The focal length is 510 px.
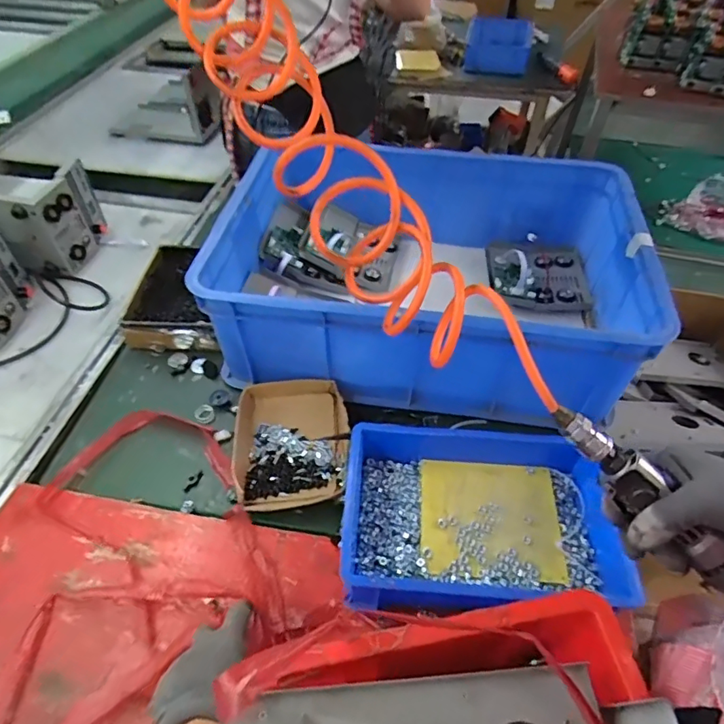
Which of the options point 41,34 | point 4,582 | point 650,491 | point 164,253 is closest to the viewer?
point 650,491

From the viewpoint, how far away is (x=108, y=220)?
3.337 ft

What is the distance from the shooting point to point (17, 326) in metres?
0.843

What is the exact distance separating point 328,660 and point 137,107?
1366 millimetres

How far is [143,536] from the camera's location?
2.014ft

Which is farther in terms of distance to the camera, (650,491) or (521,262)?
(521,262)

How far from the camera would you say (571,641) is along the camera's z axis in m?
0.443

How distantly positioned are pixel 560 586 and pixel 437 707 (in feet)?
0.864

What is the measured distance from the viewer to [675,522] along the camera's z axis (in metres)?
0.355

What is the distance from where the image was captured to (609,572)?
56.8 cm

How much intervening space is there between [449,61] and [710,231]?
1045 millimetres

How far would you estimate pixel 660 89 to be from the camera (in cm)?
137.6

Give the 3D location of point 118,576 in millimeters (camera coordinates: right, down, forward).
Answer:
(-280, 246, 583)

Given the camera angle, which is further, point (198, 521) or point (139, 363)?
point (139, 363)

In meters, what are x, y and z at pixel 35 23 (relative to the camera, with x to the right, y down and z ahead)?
(-1.057, -1.095, 1.645)

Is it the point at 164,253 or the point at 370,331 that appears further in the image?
the point at 164,253

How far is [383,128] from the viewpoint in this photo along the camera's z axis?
1.782m

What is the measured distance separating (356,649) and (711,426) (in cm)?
101.6

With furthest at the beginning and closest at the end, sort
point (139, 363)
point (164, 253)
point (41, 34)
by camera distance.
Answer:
point (41, 34), point (164, 253), point (139, 363)

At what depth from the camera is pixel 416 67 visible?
4.886 feet

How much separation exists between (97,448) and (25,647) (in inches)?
9.69

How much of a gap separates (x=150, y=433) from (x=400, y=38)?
4.348 feet

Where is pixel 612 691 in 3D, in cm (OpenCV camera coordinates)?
(20.7, 27.3, 42.1)
